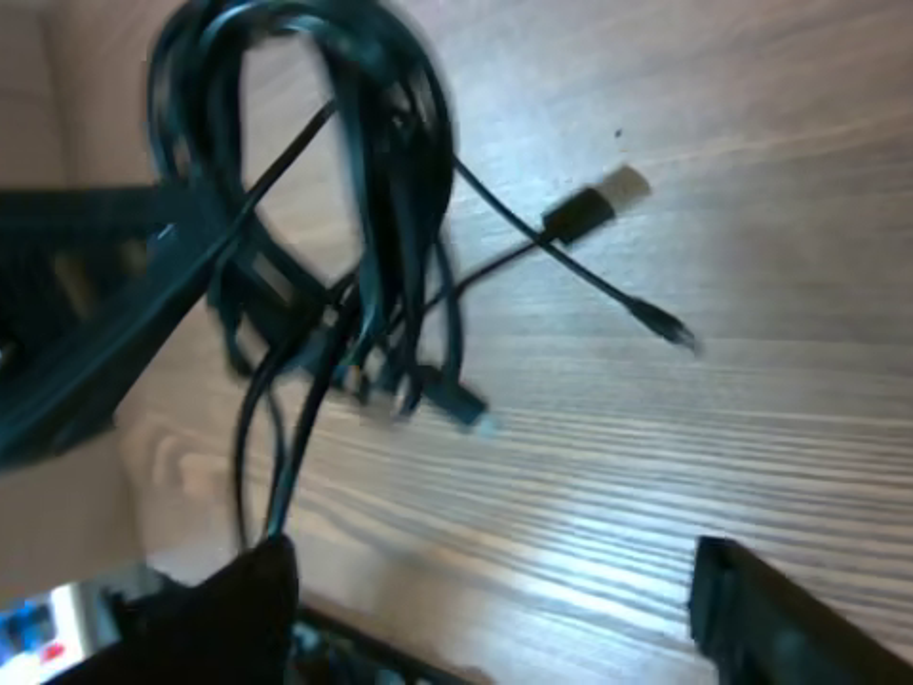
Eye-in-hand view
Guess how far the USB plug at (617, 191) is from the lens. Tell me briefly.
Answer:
Around 33.0 centimeters.
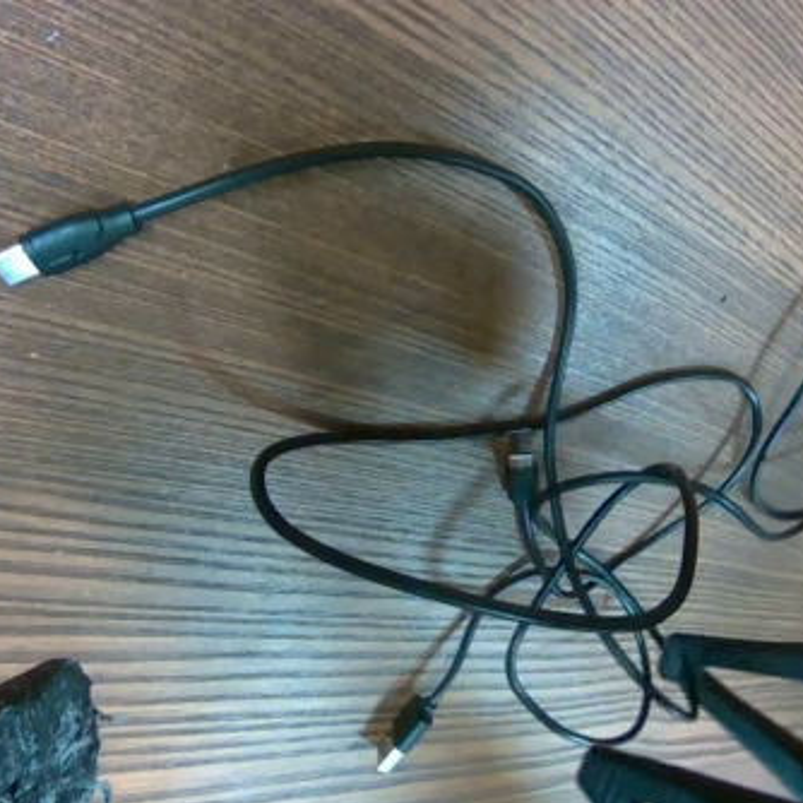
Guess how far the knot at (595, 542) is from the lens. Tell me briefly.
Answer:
Around 30.4 centimeters.
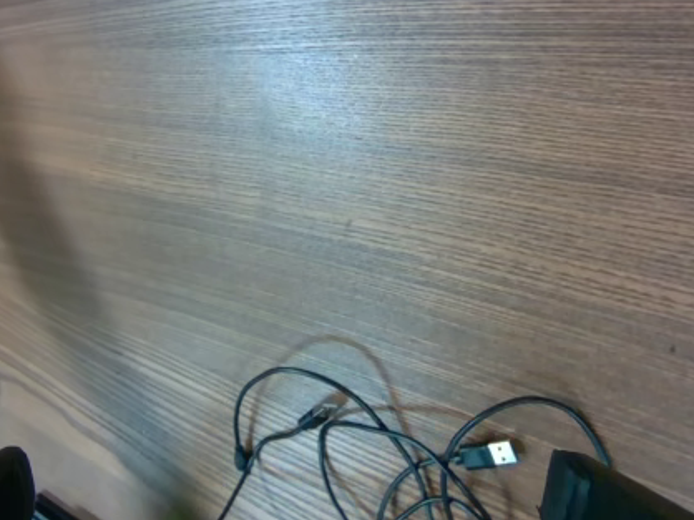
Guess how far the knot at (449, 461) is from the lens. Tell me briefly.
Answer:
Around 30.9 centimeters.
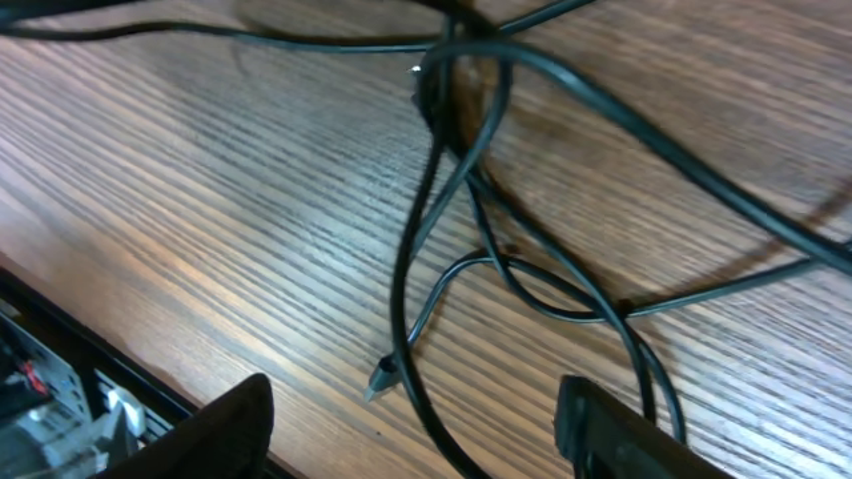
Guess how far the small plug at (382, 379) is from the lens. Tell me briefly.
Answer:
Around 18.9 centimeters.
